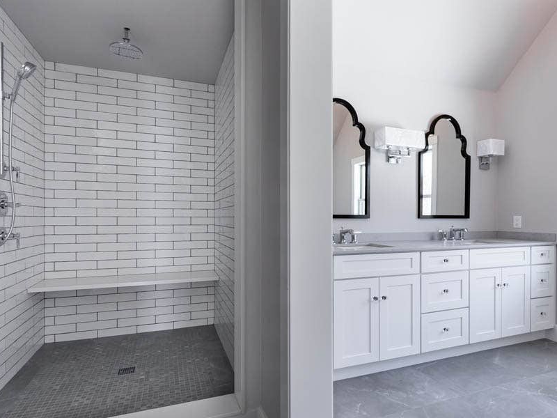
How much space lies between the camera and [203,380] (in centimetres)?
216

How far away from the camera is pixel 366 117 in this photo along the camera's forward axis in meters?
3.04

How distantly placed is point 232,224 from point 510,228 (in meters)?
2.98

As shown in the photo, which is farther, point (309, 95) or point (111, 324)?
point (111, 324)

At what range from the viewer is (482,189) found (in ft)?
11.5

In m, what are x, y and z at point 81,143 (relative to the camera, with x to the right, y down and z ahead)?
(-1.74, -0.58, 2.83)

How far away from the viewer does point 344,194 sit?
2957 mm

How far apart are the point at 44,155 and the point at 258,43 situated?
7.16ft

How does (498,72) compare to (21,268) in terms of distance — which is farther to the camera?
(498,72)

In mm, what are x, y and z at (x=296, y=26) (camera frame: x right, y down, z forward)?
(70, -721, 1287)

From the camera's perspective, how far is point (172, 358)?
2456mm

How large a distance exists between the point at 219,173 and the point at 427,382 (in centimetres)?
225

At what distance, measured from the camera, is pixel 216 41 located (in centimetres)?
246

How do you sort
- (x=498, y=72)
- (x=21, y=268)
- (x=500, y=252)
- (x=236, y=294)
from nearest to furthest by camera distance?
(x=236, y=294) < (x=21, y=268) < (x=500, y=252) < (x=498, y=72)

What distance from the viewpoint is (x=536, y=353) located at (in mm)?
2749

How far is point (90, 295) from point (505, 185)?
424 centimetres

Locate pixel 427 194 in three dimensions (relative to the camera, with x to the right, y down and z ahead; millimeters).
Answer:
(1471, -149, 3250)

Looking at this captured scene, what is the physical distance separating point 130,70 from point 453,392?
3.58 m

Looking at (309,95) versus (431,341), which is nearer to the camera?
(309,95)

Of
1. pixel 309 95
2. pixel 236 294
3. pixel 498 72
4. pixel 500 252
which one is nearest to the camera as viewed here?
pixel 309 95

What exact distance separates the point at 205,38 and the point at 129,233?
1809mm

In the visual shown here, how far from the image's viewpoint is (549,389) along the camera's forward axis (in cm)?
217

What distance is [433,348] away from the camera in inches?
99.1
